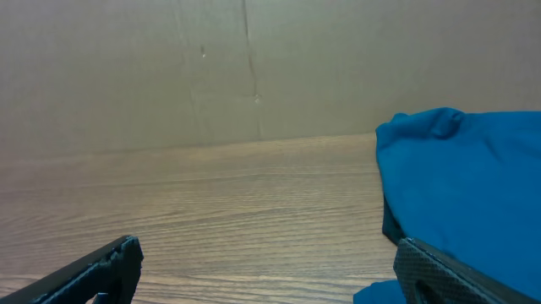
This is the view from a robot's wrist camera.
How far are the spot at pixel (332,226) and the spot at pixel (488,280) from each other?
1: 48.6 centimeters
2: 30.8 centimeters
2
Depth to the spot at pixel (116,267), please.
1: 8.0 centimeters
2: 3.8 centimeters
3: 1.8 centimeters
1
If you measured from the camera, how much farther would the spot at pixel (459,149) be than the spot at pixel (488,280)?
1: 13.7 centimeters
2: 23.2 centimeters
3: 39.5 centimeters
3
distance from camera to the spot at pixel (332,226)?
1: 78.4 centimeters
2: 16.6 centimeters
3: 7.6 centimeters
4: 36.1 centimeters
4
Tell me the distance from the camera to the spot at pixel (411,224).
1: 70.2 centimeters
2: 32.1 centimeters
2
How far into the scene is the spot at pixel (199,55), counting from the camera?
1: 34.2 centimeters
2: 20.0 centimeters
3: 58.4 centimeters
3
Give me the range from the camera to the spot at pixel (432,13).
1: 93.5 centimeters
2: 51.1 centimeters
2
